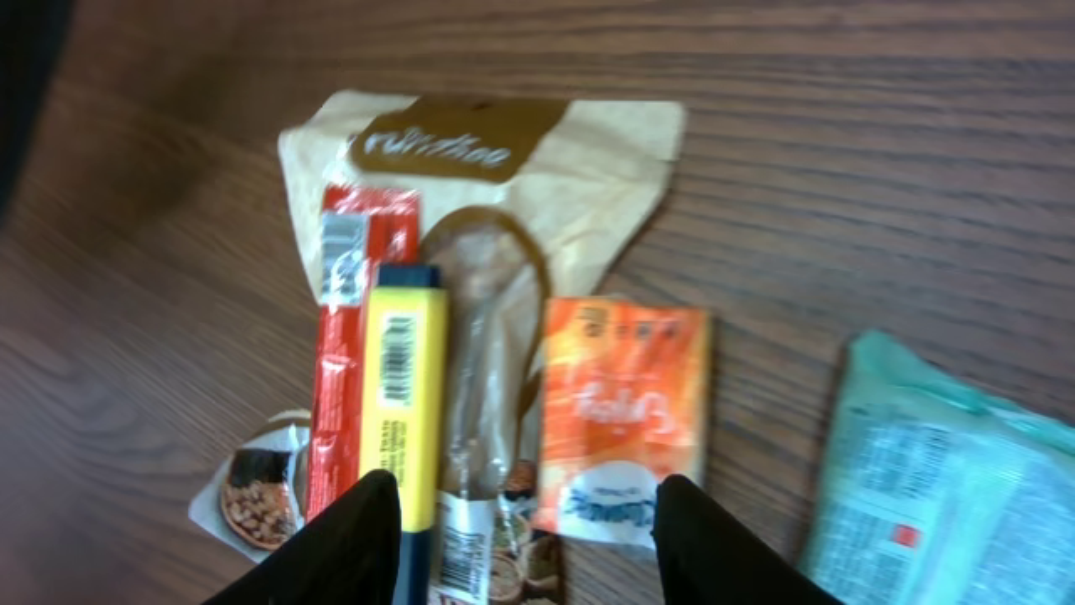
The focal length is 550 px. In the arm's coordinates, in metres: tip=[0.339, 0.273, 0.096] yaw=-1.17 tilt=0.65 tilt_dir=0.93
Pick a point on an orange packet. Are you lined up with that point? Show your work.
Orange packet: pixel (625, 350)
Where the gripper would land if lowered vertically: (615, 448)
Error right in the picture ≈ 0.003 m
Error up in the picture ≈ 0.028 m
Picture right, in the arm's axes = (cos(yaw), sin(yaw)) = (cos(-1.17), sin(-1.17)) = (0.390, -0.921)
Picture up, in the arm's axes = (-sin(yaw), cos(yaw)) = (0.921, 0.390)
Move = error right × picture right + error up × picture up = 0.003 × (0.390, -0.921) + 0.028 × (0.921, 0.390) = (0.027, 0.008) m
New position = tip + move = (0.339, 0.273) + (0.027, 0.008) = (0.366, 0.281) m
Length of the move = √(0.027² + 0.008²) = 0.028 m
Lined up (within 0.02 m)? 0.028 ≥ 0.02, so no
